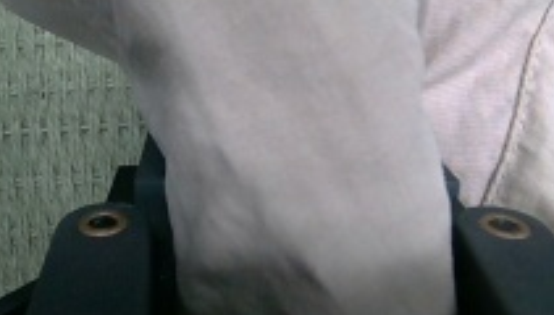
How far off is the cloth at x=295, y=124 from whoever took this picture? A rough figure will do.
0.07 metres.
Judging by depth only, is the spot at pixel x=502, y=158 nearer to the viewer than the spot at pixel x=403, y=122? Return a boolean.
False
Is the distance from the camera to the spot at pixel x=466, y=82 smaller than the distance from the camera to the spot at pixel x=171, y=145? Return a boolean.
False
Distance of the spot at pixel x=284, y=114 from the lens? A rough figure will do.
0.07 metres.
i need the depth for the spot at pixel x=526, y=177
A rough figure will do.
0.10 metres.
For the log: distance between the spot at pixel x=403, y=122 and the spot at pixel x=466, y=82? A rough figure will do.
0.03 metres.
